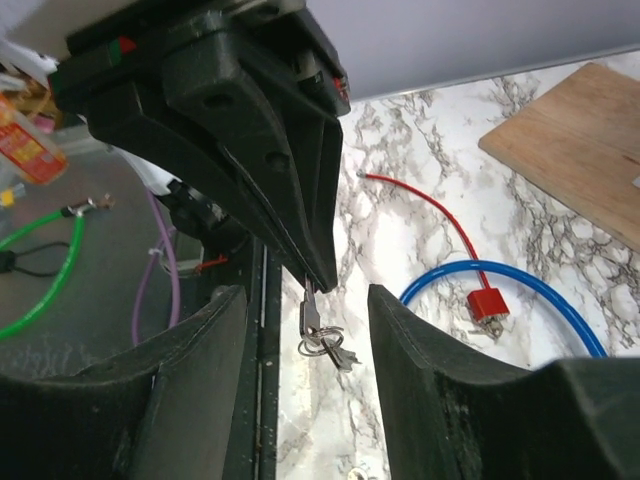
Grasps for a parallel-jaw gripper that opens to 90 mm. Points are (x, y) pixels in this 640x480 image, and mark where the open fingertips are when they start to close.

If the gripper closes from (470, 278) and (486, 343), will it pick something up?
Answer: Yes

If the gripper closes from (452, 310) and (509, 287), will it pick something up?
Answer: No

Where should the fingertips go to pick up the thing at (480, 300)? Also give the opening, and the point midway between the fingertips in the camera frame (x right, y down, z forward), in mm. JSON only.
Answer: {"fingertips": [[460, 314], [511, 301]], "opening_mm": 56, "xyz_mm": [175, 71, 419]}

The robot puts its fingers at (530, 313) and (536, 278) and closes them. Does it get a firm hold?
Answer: Yes

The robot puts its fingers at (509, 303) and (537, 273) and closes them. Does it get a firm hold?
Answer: Yes

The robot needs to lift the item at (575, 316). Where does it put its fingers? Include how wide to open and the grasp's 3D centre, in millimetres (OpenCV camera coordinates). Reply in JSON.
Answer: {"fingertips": [[511, 306], [527, 267]], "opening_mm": 52, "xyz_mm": [212, 48, 421]}

